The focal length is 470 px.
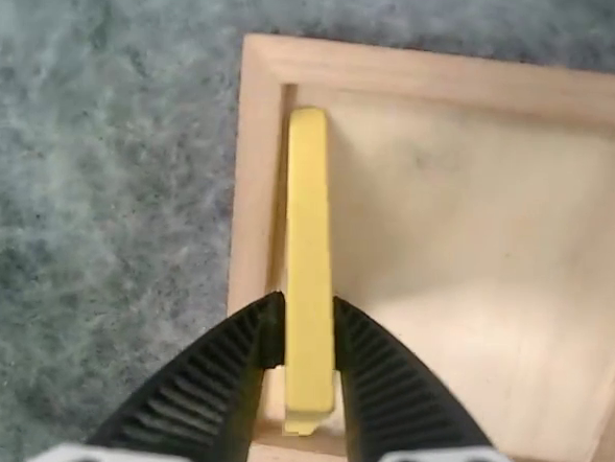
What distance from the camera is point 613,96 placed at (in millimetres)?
113

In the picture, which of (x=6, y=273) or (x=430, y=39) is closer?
(x=430, y=39)

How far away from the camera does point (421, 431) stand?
82 millimetres

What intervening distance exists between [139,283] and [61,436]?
0.07 metres

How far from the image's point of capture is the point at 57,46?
14.4 centimetres

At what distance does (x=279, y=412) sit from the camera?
6.32 inches

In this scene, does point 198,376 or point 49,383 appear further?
point 49,383

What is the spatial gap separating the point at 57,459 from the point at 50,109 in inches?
4.48

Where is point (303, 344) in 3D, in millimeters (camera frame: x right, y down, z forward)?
(-1, 26, 106)

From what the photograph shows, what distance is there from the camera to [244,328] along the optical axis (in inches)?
4.40

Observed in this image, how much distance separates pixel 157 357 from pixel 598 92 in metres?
0.16

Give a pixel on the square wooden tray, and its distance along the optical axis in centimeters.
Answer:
(255, 193), 14.1 centimeters

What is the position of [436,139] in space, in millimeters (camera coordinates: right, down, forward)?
(36, -25, 130)

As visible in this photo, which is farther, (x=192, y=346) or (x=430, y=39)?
(x=430, y=39)

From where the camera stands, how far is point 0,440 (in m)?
0.19

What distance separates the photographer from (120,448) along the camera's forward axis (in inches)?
3.06

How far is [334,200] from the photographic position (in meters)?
0.14
